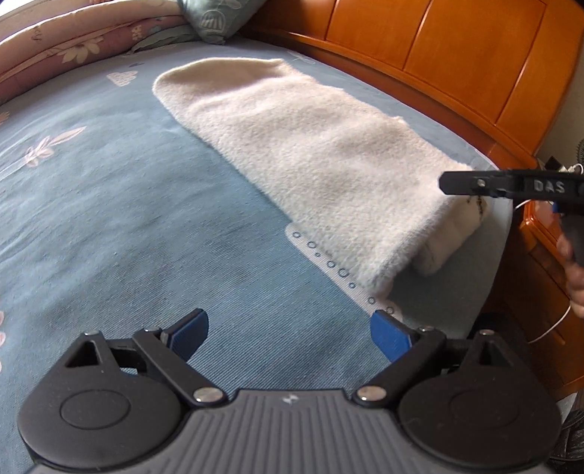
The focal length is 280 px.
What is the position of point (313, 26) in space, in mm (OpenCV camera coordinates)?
(64, -632, 658)

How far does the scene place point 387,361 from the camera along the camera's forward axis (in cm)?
19.3

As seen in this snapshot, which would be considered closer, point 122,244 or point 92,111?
point 122,244

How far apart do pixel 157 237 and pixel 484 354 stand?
241 mm

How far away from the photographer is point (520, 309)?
0.402 meters

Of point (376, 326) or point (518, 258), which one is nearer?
point (376, 326)

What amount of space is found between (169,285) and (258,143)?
17.1 centimetres

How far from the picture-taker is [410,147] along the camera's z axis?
13.14 inches

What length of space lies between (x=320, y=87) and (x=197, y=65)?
206 mm

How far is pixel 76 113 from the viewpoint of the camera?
0.347 metres

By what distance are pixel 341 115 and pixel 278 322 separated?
0.929 ft

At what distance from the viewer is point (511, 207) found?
1.268ft

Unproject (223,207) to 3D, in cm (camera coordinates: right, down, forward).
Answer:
(-6.5, -2.8, 26.0)

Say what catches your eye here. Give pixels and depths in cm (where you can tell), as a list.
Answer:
- blue bedspread (118, 219): 22.7 cm
- wooden nightstand (546, 257)
- wooden headboard (460, 59): 44.8 cm
- fluffy cream sweater (315, 156): 27.1 cm

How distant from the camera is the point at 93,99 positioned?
1.261 ft

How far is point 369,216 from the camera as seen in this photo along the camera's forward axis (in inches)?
9.17

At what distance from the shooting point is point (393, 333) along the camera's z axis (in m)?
0.116
